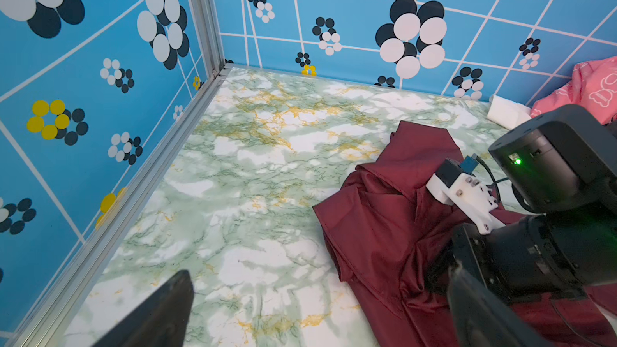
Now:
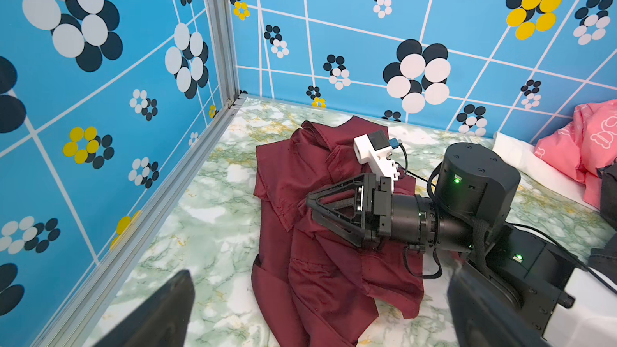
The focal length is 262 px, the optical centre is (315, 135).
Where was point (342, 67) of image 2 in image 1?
[332, 30]
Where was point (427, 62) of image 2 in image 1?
[422, 22]
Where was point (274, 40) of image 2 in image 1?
[258, 2]
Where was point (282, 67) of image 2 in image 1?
[268, 33]
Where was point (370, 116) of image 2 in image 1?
[364, 83]
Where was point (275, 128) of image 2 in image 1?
[264, 98]
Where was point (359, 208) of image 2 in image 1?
moved
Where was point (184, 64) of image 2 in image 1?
[160, 31]
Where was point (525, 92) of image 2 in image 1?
[524, 52]
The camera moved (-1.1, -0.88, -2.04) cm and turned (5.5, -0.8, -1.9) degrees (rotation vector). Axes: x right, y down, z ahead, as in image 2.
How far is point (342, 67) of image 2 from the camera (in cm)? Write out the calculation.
Match in image 1: (332, 30)
Lens distortion: small, but non-square pixels can throw off triangulation
Estimated depth: about 61.9 cm
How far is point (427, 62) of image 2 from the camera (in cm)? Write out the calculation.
Match in image 1: (422, 22)
Lens distortion: small, but non-square pixels can throw off triangulation
Estimated depth: about 59.0 cm
